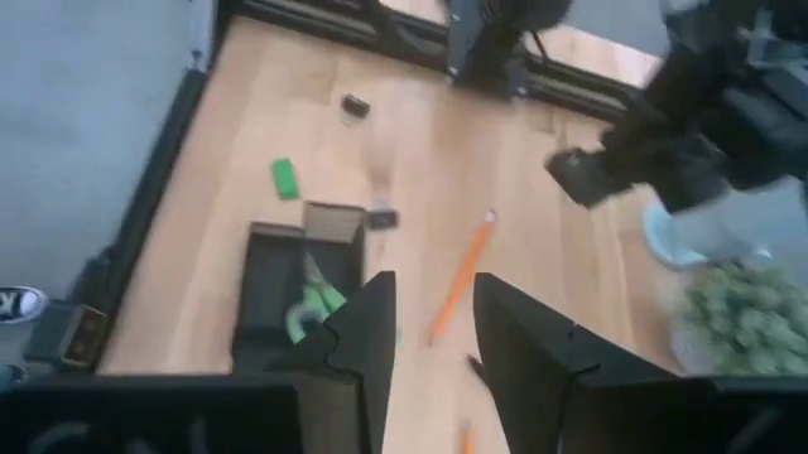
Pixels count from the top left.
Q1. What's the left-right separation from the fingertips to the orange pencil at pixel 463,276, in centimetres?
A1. 6.1 cm right.

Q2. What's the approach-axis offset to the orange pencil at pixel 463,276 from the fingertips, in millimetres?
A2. 332 mm.

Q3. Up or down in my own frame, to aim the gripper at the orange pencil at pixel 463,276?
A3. Down.

